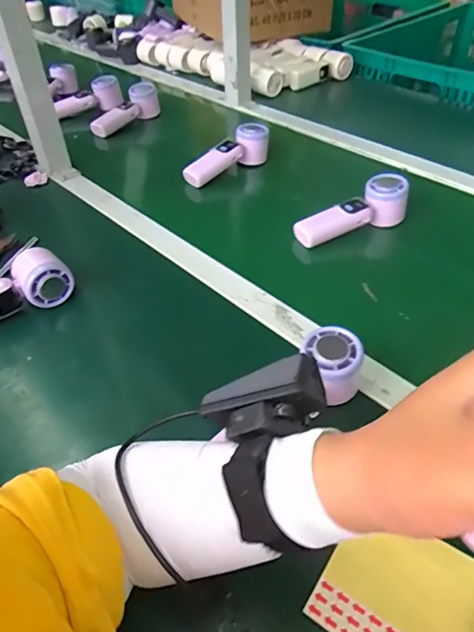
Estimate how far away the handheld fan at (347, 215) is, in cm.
64.2
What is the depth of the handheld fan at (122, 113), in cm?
97.6
